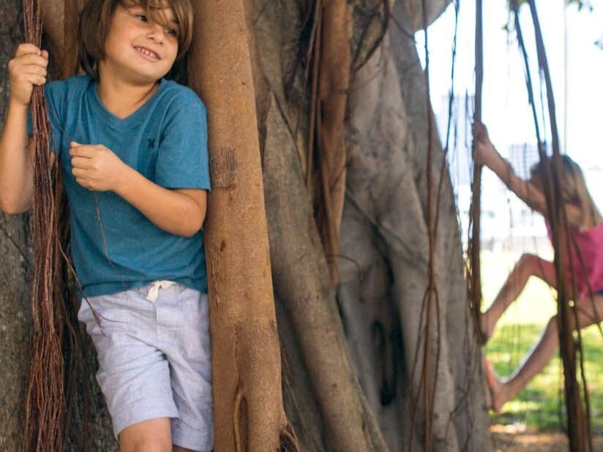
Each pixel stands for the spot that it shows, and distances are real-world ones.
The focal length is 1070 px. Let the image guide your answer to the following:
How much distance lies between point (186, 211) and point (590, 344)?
11.1 meters

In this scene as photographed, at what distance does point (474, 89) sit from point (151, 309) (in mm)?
1289

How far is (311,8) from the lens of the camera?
3.38 meters

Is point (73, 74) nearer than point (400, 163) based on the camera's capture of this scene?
Yes

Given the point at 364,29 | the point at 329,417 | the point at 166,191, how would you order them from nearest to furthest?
the point at 166,191
the point at 329,417
the point at 364,29

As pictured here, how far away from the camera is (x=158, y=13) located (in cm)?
263

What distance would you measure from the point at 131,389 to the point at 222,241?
1.33 ft

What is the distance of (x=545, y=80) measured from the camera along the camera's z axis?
3302 millimetres

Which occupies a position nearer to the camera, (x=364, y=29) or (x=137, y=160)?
(x=137, y=160)

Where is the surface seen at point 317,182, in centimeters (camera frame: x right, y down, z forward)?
(5, -14, 340)

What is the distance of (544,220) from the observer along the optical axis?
3.98 metres

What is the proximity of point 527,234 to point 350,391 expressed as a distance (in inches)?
61.3

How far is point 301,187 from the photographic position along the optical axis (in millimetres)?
3163

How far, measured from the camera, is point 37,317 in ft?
8.52

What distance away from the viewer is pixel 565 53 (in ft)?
11.0

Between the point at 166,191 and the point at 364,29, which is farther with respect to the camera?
the point at 364,29

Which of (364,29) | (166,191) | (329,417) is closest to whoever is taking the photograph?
(166,191)

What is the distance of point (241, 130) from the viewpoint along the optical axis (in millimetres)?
2640

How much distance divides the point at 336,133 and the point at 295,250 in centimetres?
52

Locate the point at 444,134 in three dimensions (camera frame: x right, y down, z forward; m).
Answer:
(0.48, -0.31, 3.60)

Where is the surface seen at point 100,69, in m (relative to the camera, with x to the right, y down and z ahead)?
(-0.48, -0.38, 2.72)

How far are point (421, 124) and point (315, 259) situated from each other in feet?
4.45

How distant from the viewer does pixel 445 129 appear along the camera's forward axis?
135 inches
